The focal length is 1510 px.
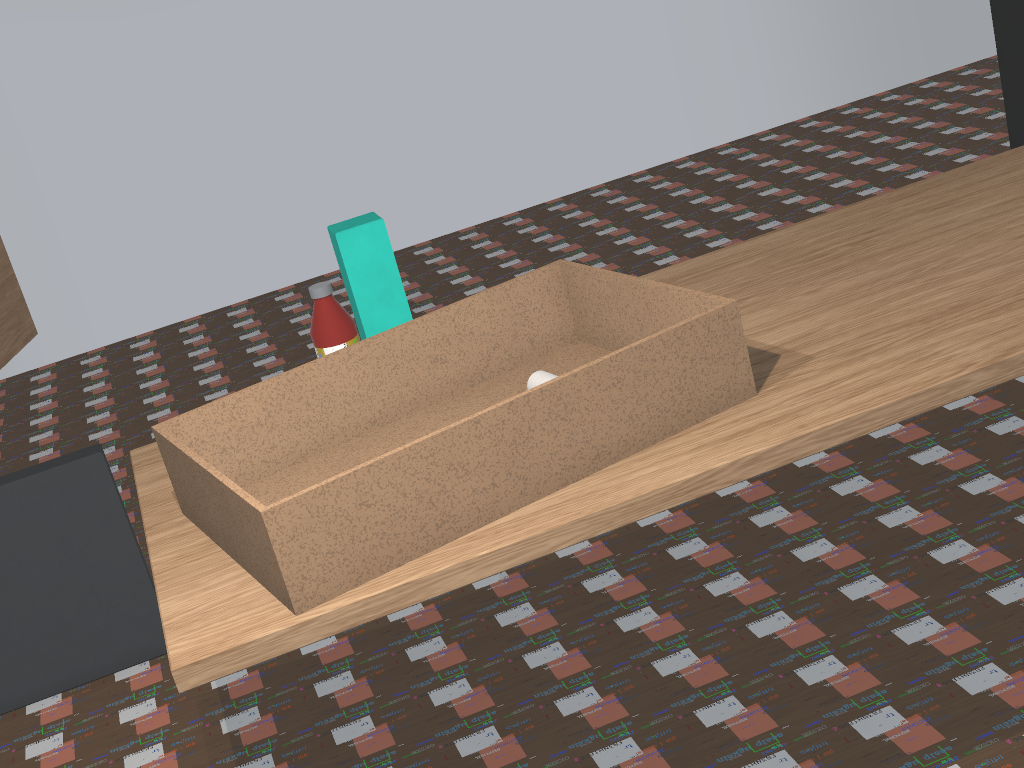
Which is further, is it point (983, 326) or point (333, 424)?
point (333, 424)

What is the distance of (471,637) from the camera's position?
10.334 feet

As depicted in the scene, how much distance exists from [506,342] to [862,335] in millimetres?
477

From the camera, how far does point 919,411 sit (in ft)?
5.499

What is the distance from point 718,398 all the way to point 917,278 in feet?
1.388

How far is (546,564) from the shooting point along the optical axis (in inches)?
132.73

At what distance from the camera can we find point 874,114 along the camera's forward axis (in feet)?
21.368

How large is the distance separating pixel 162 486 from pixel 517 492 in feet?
1.916

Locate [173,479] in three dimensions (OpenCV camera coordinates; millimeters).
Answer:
(-413, 117, 1845)

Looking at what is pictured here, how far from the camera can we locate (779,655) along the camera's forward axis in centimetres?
279.5

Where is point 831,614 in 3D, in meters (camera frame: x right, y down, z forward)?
(0.609, 0.439, 2.881)

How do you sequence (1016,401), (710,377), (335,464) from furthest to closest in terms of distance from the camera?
(1016,401)
(335,464)
(710,377)

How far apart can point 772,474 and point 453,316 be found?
5.509ft

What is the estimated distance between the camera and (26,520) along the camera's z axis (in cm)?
325.7

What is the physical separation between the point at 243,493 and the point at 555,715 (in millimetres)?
1385

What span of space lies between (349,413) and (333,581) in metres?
0.438

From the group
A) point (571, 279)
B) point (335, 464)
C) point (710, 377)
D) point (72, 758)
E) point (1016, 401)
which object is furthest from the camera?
point (1016, 401)

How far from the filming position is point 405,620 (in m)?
3.293

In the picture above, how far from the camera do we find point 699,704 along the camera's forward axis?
2713 mm

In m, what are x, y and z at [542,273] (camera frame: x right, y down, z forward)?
(0.041, -0.150, 2.053)

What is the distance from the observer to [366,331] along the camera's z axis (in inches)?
149.31

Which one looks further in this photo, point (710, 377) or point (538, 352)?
point (538, 352)
